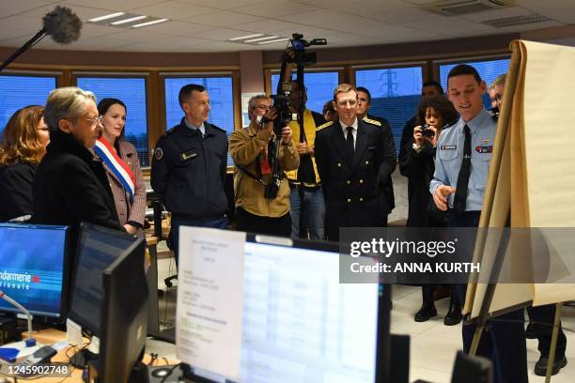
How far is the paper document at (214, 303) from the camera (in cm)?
134.1
